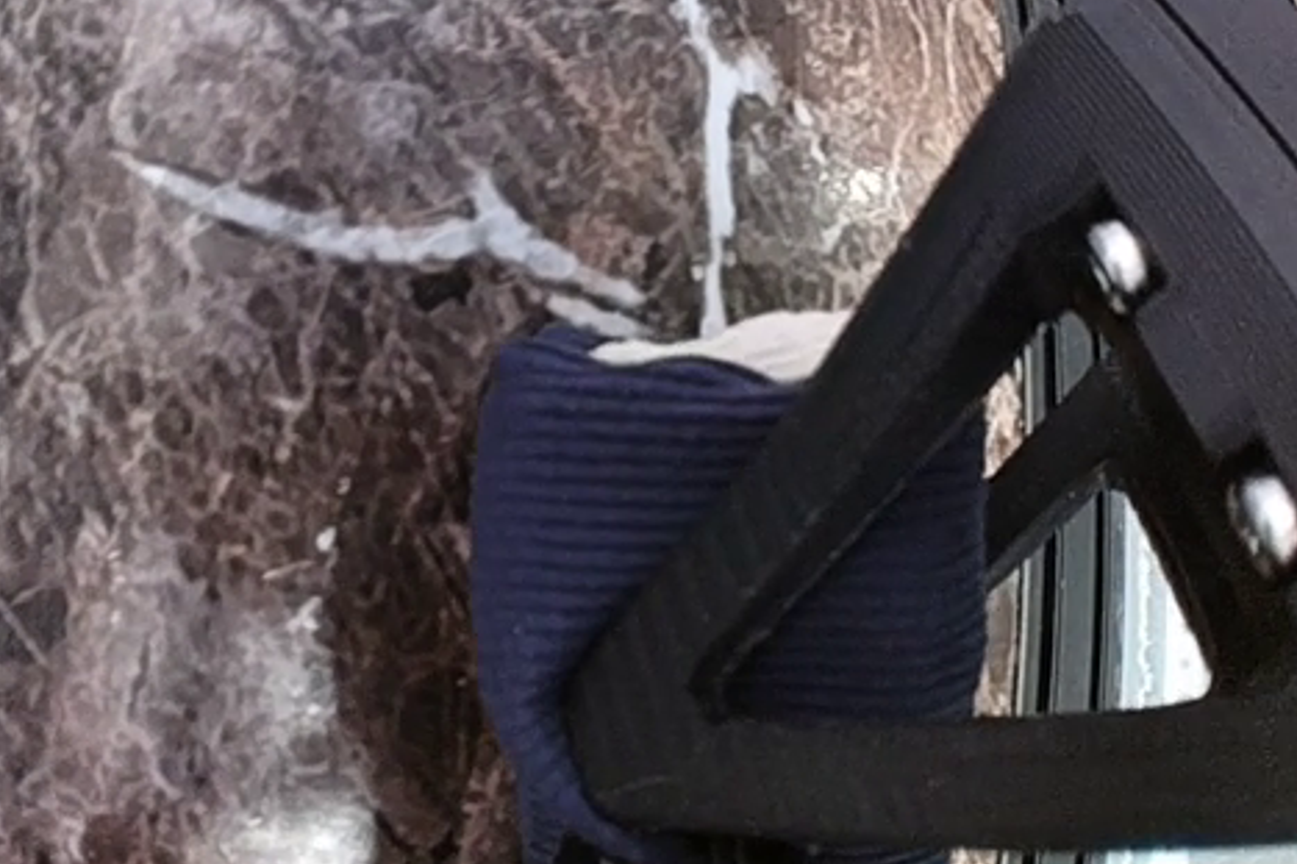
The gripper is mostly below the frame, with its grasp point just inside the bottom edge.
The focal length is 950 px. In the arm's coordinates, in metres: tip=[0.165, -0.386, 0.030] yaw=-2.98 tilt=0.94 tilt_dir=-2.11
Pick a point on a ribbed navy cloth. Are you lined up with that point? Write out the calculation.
Ribbed navy cloth: at (606, 462)
Spot straight below the gripper: (561, 796)
Error right in the image ~ -0.014 m (measured in the arm's xy plane; from this camera angle, the point appears right of the landing spot)
Error up in the image ~ 0.039 m
Image right, in the arm's axes = (cos(yaw), sin(yaw)) = (cos(-2.98), sin(-2.98)) = (-0.987, -0.161)
Image up, in the arm's axes = (-sin(yaw), cos(yaw)) = (0.161, -0.987)
Move = error right * image right + error up * image up = -0.014 * (-0.987, -0.161) + 0.039 * (0.161, -0.987) = (0.020, -0.036) m
Goal = tip + move = (0.165, -0.386) + (0.020, -0.036) = (0.185, -0.422) m
Length of the move = sqrt(0.020**2 + (-0.036)**2) = 0.041 m
Lined up (within 0.02 m)? 0.041 >= 0.02, so no
